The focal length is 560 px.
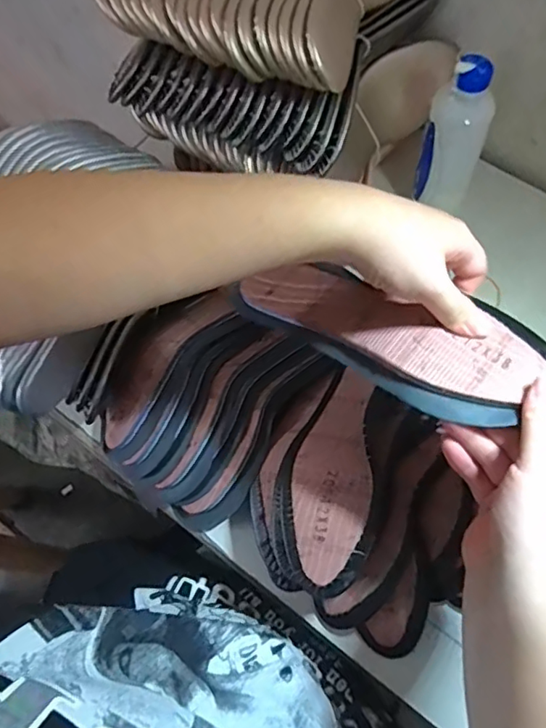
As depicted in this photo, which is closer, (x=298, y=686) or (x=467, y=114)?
(x=298, y=686)

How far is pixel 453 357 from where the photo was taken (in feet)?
1.13

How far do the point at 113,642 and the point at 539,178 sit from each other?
2.013 ft

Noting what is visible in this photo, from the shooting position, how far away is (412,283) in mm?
319

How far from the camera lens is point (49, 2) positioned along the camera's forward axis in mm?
1086

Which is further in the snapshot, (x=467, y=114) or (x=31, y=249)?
(x=467, y=114)

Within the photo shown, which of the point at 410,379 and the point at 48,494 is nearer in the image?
the point at 410,379

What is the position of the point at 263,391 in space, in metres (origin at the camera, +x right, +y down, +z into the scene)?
(-0.007, 0.027, 0.515)

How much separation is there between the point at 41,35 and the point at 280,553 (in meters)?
1.22

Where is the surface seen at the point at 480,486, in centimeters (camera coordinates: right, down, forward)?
(13.1, 7.8, 33.9)

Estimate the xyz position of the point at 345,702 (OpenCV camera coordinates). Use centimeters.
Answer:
(6.2, 28.6, 45.3)

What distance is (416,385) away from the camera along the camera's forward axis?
13.40 inches

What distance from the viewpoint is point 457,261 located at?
0.35 m

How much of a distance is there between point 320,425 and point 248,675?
192mm

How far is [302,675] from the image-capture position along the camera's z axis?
0.39 m

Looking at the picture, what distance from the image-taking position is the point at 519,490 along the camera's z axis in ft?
0.92

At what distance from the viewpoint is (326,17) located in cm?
42.0

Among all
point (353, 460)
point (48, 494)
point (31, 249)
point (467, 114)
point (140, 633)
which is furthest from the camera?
point (48, 494)

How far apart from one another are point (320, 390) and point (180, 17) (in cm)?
31.2

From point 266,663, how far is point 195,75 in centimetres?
46.2

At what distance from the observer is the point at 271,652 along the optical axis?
0.38 m

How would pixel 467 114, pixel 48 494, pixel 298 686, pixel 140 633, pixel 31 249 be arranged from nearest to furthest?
1. pixel 31 249
2. pixel 140 633
3. pixel 298 686
4. pixel 467 114
5. pixel 48 494

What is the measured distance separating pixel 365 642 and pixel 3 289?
374 millimetres
